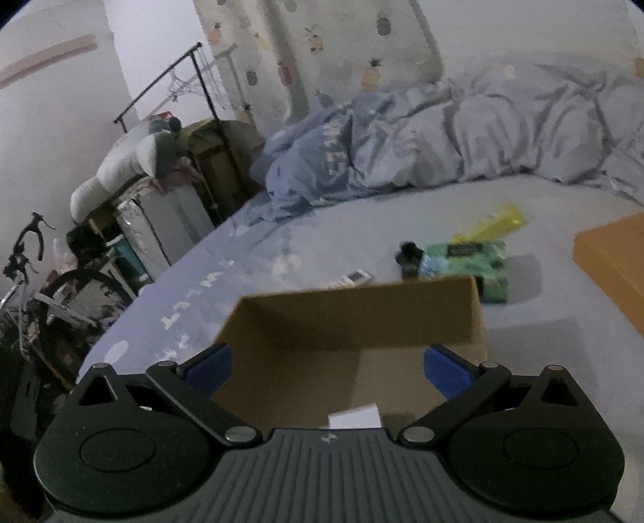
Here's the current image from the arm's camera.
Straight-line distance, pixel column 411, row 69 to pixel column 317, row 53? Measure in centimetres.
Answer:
around 47.5 centimetres
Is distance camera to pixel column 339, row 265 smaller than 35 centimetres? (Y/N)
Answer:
N
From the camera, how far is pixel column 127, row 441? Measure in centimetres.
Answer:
around 4.4 centimetres
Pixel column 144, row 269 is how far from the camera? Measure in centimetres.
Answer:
around 150.9 centimetres
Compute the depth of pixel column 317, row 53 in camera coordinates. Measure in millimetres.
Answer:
around 1180 millimetres
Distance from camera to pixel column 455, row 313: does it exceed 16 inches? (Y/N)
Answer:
N
